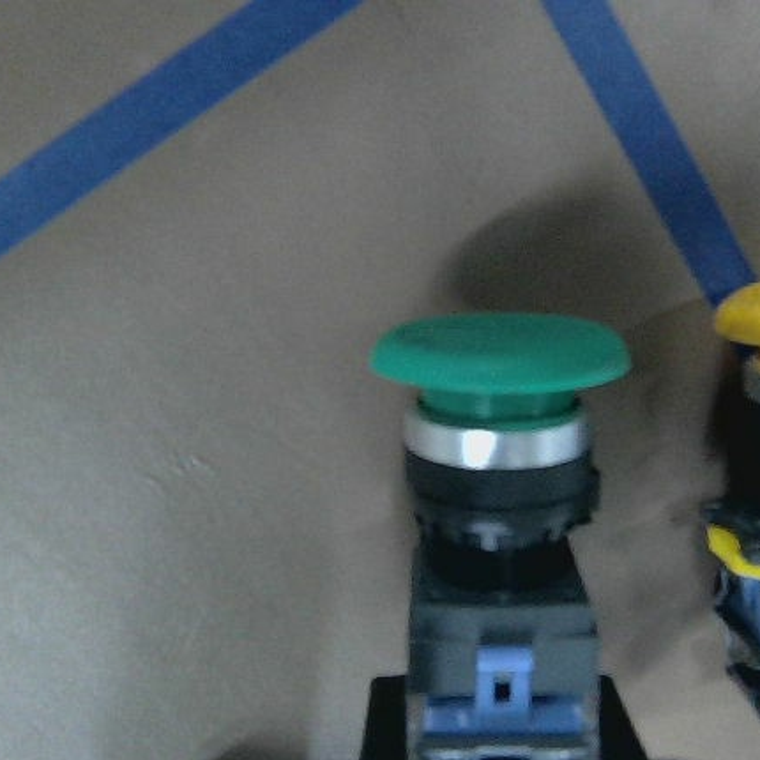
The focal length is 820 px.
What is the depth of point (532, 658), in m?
0.123
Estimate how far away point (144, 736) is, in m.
0.161
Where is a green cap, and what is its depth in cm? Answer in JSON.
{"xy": [506, 370], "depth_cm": 11.7}
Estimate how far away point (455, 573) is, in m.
0.126
